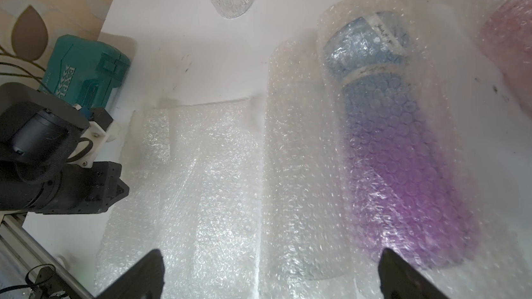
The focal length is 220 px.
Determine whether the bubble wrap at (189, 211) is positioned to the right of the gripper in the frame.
No.
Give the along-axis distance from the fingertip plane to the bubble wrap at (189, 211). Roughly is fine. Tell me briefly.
The bubble wrap at (189, 211): 8 inches.
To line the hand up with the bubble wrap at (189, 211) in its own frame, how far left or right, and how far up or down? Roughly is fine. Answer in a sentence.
It's 5 inches left and 6 inches down in the gripper's frame.
